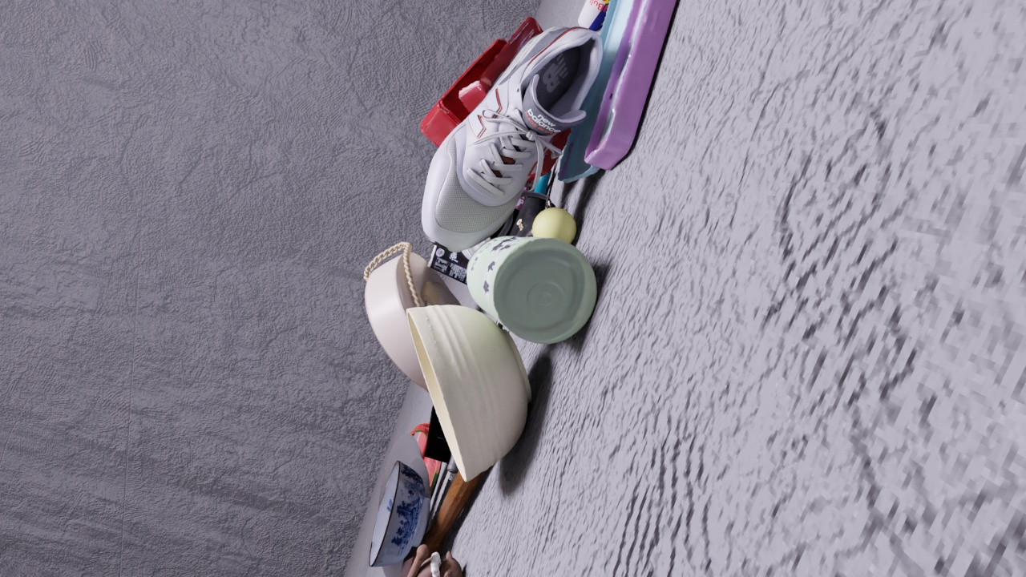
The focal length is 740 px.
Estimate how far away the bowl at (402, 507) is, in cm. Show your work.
Opposite edges: (406, 464), (384, 566)
Actual size across the view ≈ 11.3 cm
Size in the image = √((406 - 384)² + (566 - 464)²) = 104 px
Depth = focal length · actual size / size in the image = 740 · 11.3 / 104 = 80.4 cm
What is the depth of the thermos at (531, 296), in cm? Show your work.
Opposite edges: (467, 286), (597, 286)
Actual size across the view ≈ 11.1 cm
Size in the image = 597 - 467 = 130 px
Depth = focal length · actual size / size in the image = 740 · 11.1 / 130 = 63.2 cm
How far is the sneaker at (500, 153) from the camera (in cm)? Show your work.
Opposite edges: (596, 31), (427, 238)
Actual size across the view ≈ 23.4 cm
Size in the image = √((596 - 427)² + (238 - 31)²) = 267 px
Depth = focal length · actual size / size in the image = 740 · 23.4 / 267 = 64.9 cm
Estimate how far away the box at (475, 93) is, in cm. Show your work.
Opposite edges: (542, 30), (542, 170)
Actual size across the view ≈ 15.3 cm
Size in the image = 170 - 30 = 140 px
Depth = focal length · actual size / size in the image = 740 · 15.3 / 140 = 80.9 cm
